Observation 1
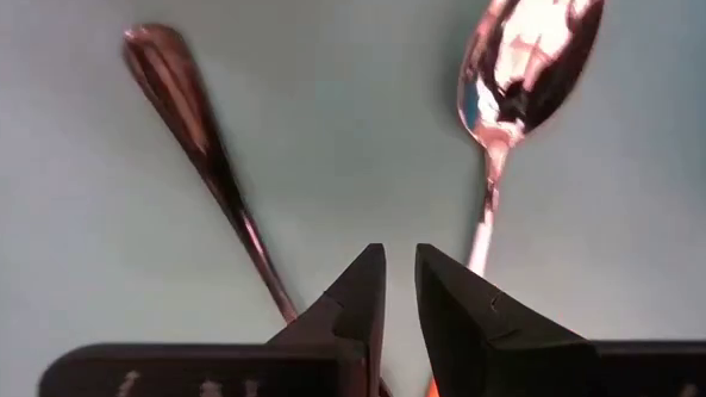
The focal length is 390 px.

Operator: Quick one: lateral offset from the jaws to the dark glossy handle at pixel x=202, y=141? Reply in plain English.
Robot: With respect to the gripper tips, the lateral displacement of the dark glossy handle at pixel x=202, y=141 is 0.063 metres to the left.
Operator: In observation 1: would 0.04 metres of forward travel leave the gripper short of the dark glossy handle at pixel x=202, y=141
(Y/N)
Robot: N
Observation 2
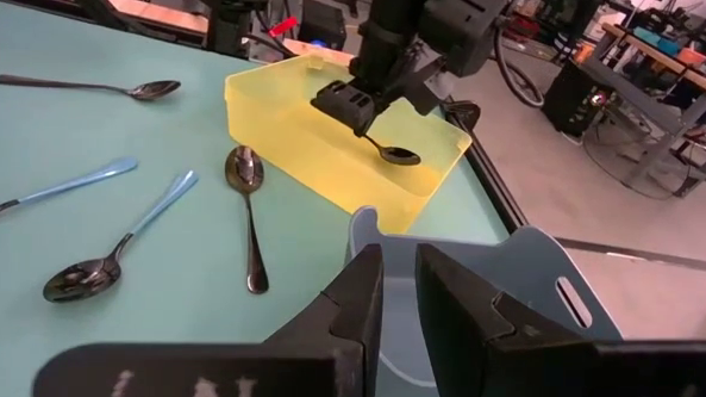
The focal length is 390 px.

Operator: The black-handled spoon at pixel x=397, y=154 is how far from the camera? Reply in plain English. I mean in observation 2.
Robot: The camera's distance to the black-handled spoon at pixel x=397, y=154 comes out to 0.496 metres.
